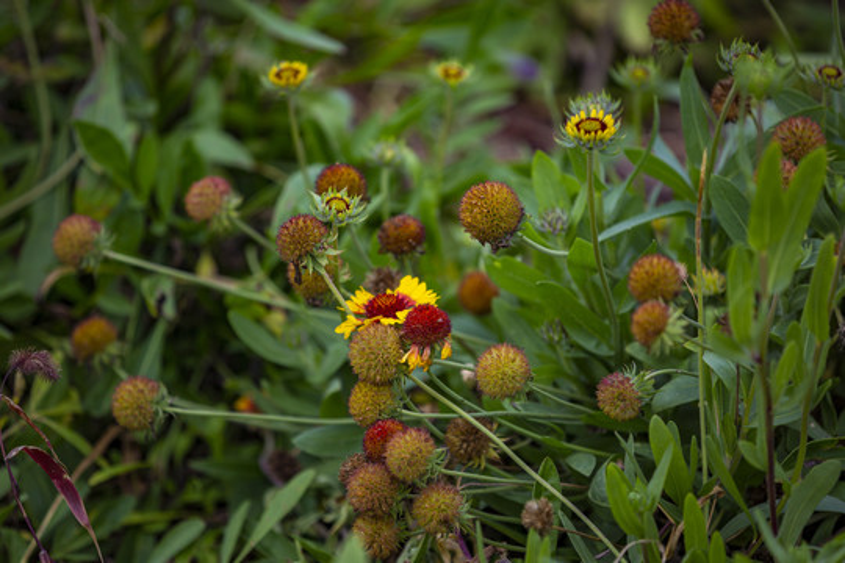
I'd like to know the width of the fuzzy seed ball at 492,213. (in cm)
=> The real width of the fuzzy seed ball at 492,213 is roughly 2.4 centimetres.
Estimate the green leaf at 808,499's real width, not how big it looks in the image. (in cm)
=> Side to side, the width of the green leaf at 808,499 is about 1.0 centimetres.
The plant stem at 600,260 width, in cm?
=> For the plant stem at 600,260, the width is 0.2 centimetres.
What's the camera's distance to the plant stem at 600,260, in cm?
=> The distance between the lens and the plant stem at 600,260 is 44.3 centimetres.
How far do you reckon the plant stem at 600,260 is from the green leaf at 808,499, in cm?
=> The distance from the plant stem at 600,260 to the green leaf at 808,499 is 11.1 centimetres.
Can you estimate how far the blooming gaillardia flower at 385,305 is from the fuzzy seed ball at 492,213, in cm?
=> The straight-line distance between the fuzzy seed ball at 492,213 and the blooming gaillardia flower at 385,305 is 5.1 centimetres.
